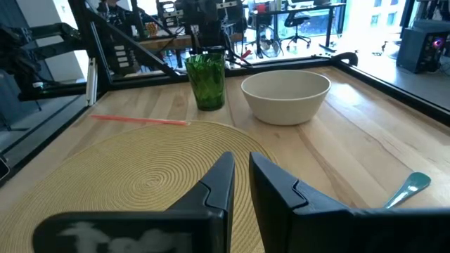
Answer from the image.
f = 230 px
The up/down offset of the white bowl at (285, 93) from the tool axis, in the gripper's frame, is 5.9 cm down.
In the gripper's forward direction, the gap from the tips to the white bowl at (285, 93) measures 40.9 cm.
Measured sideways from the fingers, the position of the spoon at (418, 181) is 22.9 cm right.
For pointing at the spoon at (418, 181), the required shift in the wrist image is down.
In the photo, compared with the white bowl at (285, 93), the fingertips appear lower.
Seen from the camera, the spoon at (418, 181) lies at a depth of 28.0 cm.
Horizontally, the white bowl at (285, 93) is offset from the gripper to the right.
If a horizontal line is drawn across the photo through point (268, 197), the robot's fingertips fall above it.
